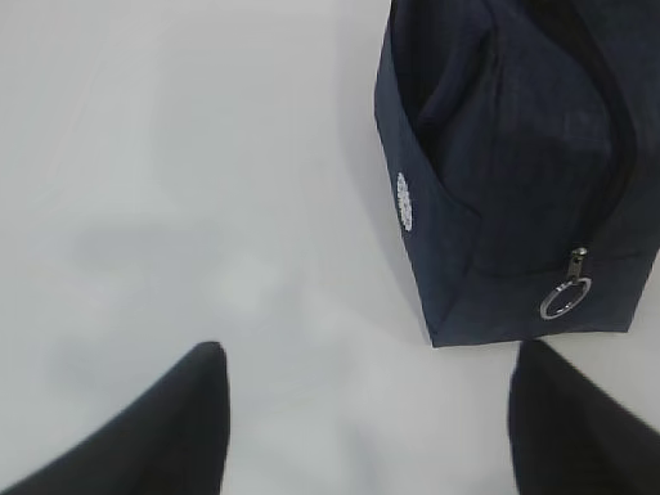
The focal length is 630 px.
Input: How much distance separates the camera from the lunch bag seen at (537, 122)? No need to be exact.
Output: 0.24 meters
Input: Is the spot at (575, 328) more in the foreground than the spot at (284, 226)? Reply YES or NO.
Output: YES
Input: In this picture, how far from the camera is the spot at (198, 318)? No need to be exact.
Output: 0.39 meters
